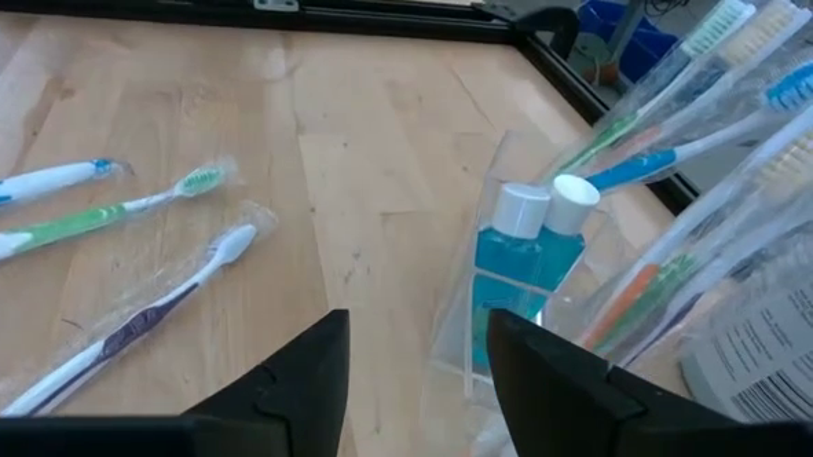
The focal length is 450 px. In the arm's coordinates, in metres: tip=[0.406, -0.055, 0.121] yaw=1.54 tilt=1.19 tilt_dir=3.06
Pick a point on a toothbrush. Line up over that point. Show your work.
Toothbrush: pixel (59, 384)
Going straight down, the gripper lands: below the picture
Error right in the picture ≈ -0.140 m
Error up in the picture ≈ 0.037 m
Picture right, in the arm's axes = (cos(yaw), sin(yaw)) = (cos(1.54), sin(1.54)) = (0.031, 1.000)
Picture up, in the arm's axes = (-sin(yaw), cos(yaw)) = (-1.000, 0.031)
Move = error right × picture right + error up × picture up = -0.140 × (0.031, 1.000) + 0.037 × (-1.000, 0.031) = (-0.041, -0.139) m
New position = tip + move = (0.406, -0.055) + (-0.041, -0.139) = (0.365, -0.194) m
Distance to move = √((-0.041)² + (-0.139)²) = 0.145 m
Lined up before moving (within 0.02 m)? 0.145 ≥ 0.02, so no
